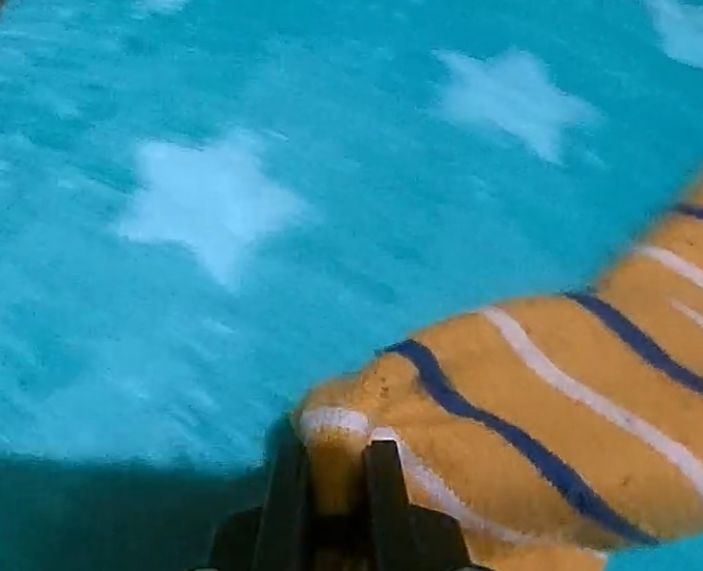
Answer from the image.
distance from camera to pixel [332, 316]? 163 mm
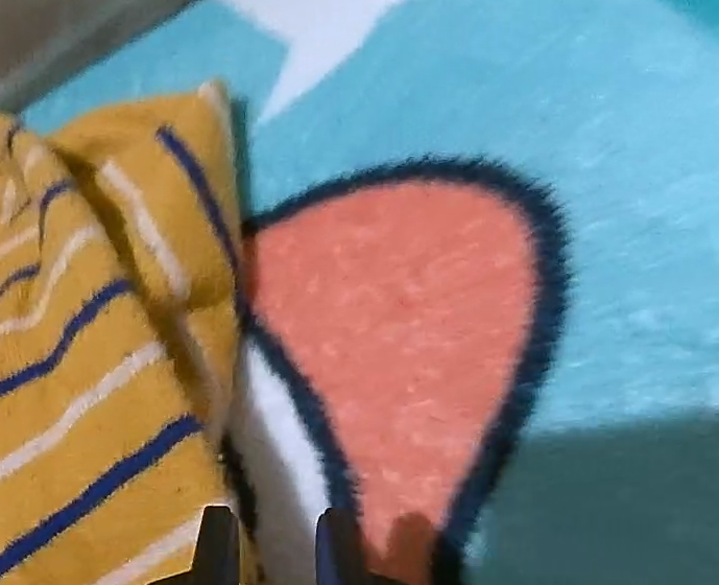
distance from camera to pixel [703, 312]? 137 mm
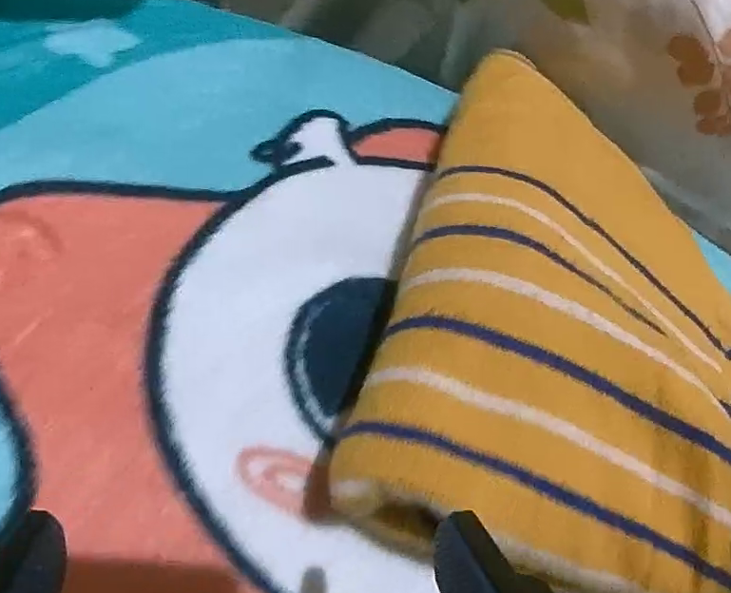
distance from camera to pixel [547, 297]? 201 mm
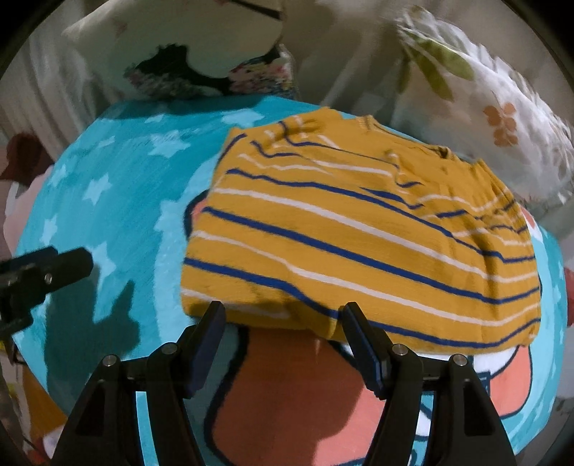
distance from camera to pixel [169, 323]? 150 mm
